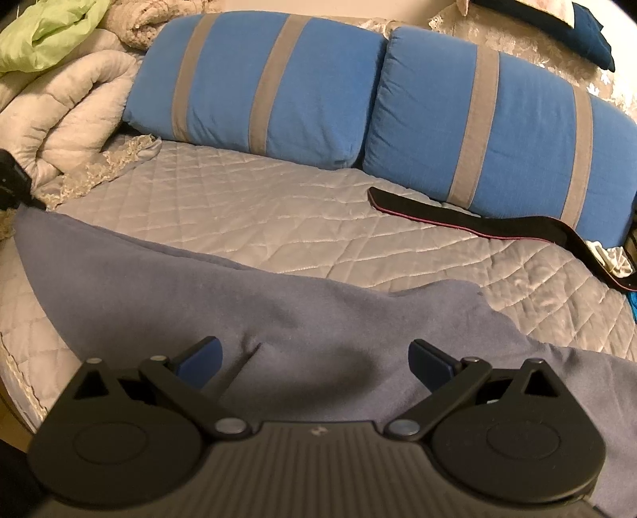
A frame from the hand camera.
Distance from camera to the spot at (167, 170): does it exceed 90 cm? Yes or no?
no
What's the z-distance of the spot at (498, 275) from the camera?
~34.4 cm
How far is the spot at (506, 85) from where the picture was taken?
~36.4 cm
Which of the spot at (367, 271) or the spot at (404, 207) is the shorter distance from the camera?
the spot at (367, 271)
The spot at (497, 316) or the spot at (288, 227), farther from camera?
the spot at (288, 227)
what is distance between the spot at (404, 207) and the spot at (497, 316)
~25.2 cm
